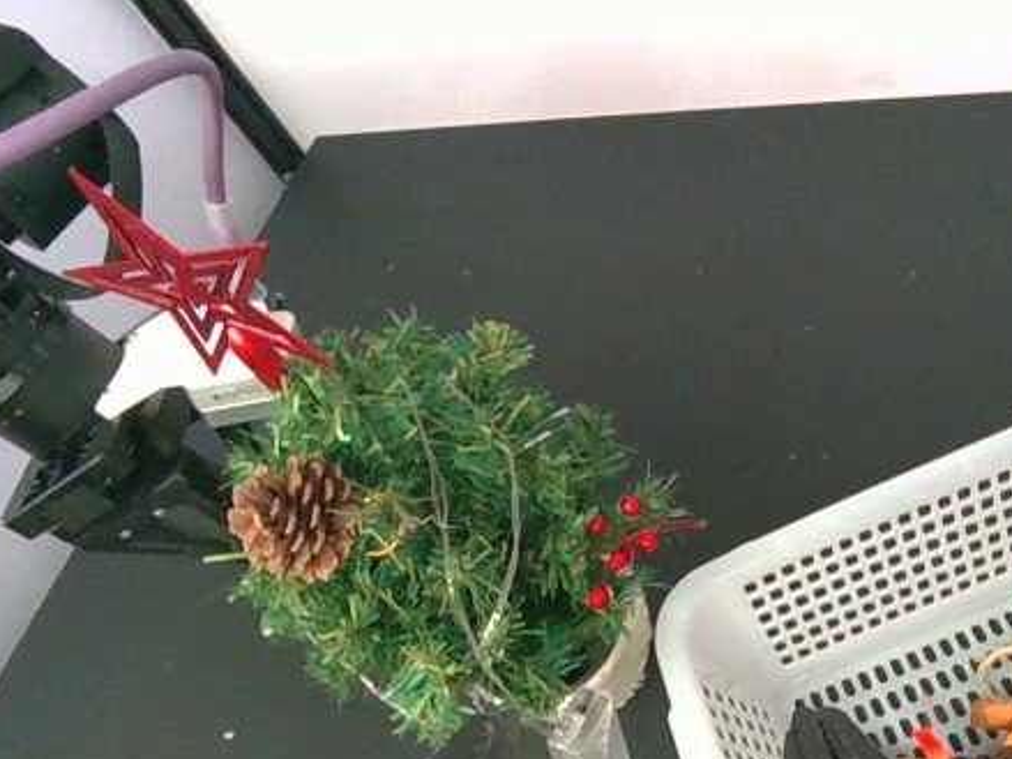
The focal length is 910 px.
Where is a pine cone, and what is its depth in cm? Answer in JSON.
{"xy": [293, 515], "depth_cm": 30.5}
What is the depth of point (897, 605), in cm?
48.7
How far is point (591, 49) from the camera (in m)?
0.771
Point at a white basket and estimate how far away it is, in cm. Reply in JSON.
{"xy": [1008, 487], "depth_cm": 44.2}
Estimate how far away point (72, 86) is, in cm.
33.6
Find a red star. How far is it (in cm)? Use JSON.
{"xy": [190, 280], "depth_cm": 27.8}
